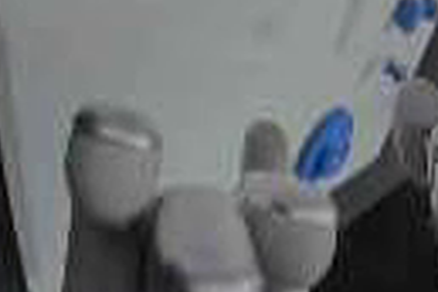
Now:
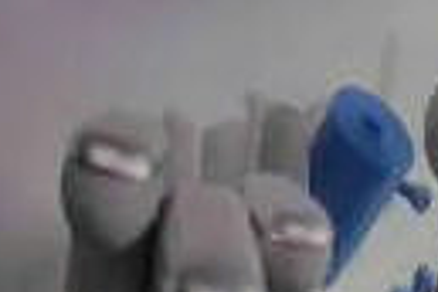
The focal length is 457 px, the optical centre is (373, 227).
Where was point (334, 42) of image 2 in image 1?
out of view
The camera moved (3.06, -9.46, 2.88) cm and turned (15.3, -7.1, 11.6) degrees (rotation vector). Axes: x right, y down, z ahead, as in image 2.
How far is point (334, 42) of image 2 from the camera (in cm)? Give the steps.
Match in image 1: out of view, so can't triangulate
Depth ≈ 18.2 cm
